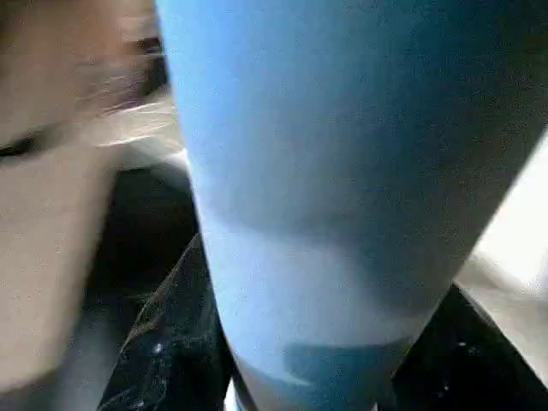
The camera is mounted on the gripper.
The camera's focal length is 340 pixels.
1. Give me the depth of point column 184, row 211.
A) 27.0 cm
B) 57.8 cm
C) 264.5 cm
D) 123.6 cm
A
2. How far from the camera would you say point column 138, row 202 is?
A) 28.0 cm
B) 56.0 cm
A
3. Determine the distance from point column 184, row 211 to point column 138, row 202.
A) 1.2 cm
B) 4.3 cm
C) 2.3 cm
B
